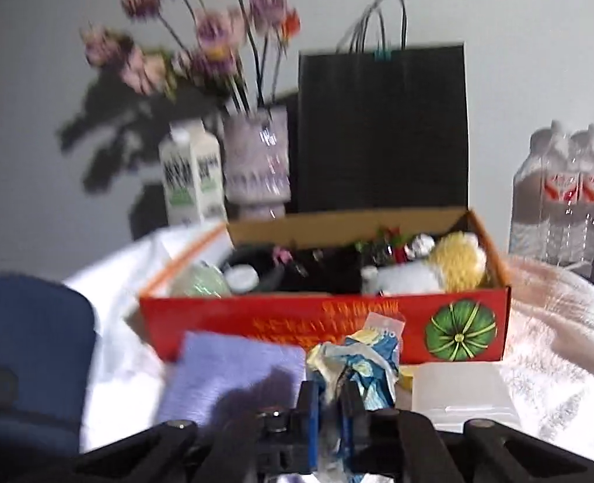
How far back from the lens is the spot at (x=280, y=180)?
Looks like 68.5 centimeters.

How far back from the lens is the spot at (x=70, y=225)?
Looks like 110.0 centimeters.

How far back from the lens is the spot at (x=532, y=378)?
Looks like 29.3 centimeters.

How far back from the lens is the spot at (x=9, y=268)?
Looks like 132.3 centimeters.

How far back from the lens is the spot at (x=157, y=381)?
Looks like 33.1 centimeters.

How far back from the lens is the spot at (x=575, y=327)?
Looks like 31.0 centimeters.

